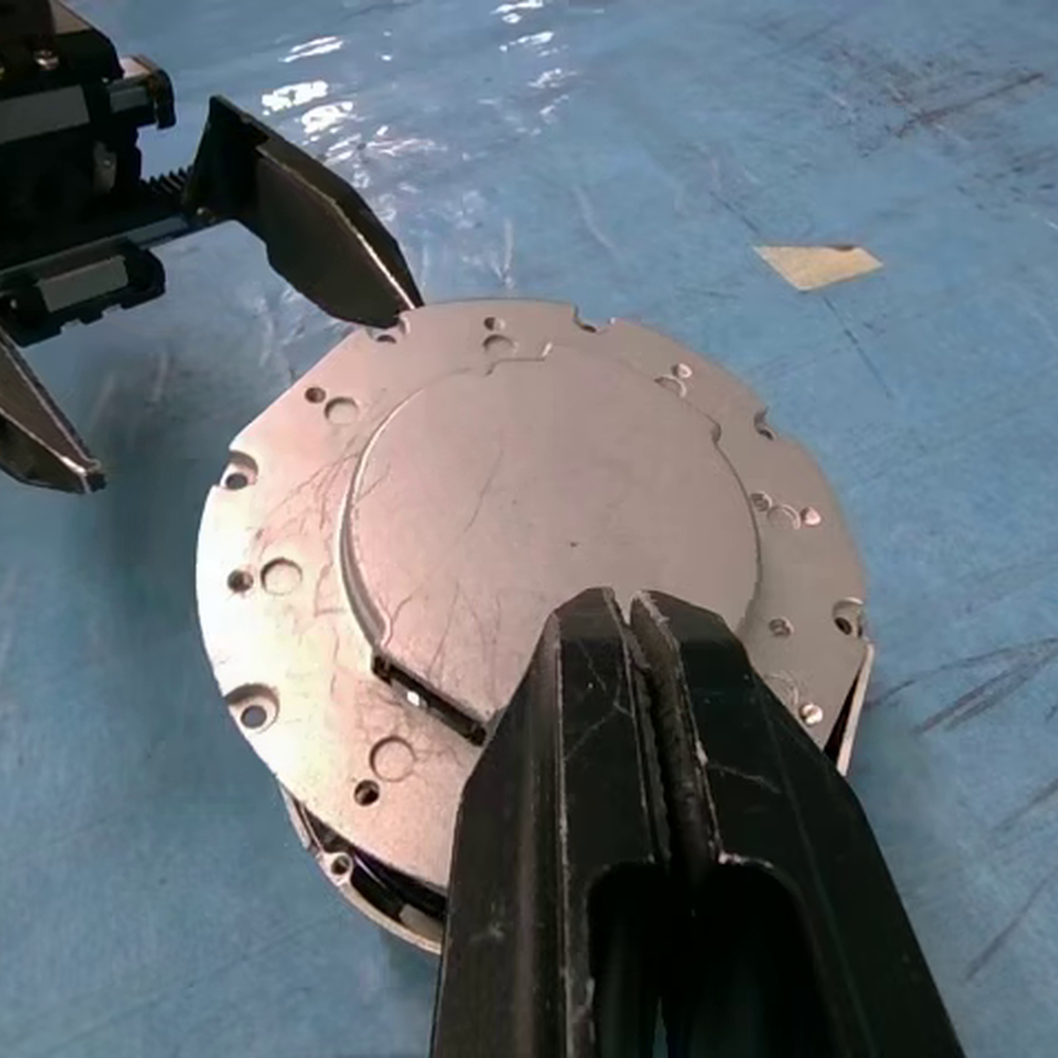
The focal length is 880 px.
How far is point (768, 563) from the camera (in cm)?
12.0
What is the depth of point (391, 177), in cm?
32.6
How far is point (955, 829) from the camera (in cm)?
14.0
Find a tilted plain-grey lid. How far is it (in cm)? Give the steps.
Position in the image: (512, 532)
Edges: (213, 664), (824, 477)
Size in pixels = sqrt((824 - 213)**2 + (664 - 477)**2) = 639 px
Physical size ~ 8.9 cm
Distance from the camera = focal length * physical size / size in pixels = 880 * 8.9 / 639 = 12.3 cm
